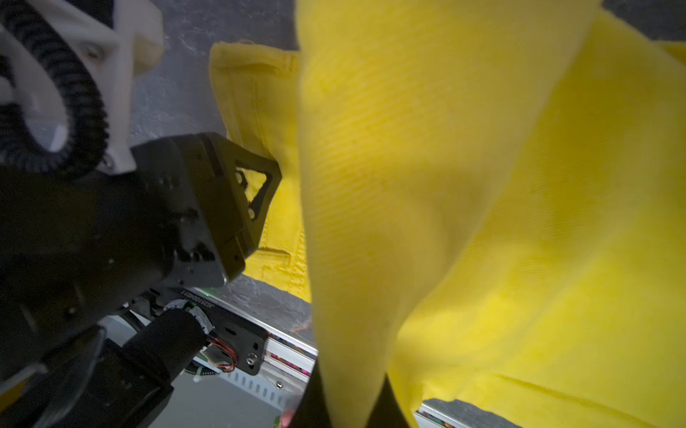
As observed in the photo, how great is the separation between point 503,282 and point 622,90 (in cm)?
9.8

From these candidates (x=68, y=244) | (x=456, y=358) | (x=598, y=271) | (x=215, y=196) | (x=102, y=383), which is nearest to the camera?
(x=68, y=244)

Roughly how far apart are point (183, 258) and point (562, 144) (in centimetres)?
18.0

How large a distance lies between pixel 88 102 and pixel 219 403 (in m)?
0.41

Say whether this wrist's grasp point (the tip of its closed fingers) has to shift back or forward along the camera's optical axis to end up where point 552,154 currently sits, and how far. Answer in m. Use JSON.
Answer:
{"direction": "forward", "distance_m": 0.020}

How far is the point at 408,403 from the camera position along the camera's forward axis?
0.07 meters

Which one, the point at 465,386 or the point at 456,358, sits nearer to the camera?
the point at 456,358

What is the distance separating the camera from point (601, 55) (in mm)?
104

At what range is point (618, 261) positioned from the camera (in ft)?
0.41

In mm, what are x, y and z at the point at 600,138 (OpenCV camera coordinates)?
(119, -31, 111)

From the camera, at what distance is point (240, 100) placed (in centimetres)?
16.7

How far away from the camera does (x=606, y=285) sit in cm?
13.1

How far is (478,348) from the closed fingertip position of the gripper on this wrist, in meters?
0.11

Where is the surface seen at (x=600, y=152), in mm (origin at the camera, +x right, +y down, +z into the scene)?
(120, -25, 112)

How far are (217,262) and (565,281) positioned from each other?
178 mm

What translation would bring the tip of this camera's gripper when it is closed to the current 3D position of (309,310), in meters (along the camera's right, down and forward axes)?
(-0.035, 0.047, 0.155)

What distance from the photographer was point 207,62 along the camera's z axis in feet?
0.64

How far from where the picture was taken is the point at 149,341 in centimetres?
23.4

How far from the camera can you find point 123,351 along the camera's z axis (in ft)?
0.70

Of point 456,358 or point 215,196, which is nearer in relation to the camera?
point 215,196

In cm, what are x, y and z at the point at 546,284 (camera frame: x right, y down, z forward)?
(11.0, 3.8, 13.1)

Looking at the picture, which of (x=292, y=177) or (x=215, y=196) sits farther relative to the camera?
(x=292, y=177)

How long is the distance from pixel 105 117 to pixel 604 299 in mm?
241

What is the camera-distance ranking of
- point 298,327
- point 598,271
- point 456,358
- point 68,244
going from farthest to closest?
1. point 298,327
2. point 456,358
3. point 598,271
4. point 68,244

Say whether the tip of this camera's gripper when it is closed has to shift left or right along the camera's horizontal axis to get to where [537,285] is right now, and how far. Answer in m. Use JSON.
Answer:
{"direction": "right", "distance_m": 0.106}

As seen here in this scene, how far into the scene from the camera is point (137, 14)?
0.09 m

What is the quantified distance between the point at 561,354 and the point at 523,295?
0.183 feet
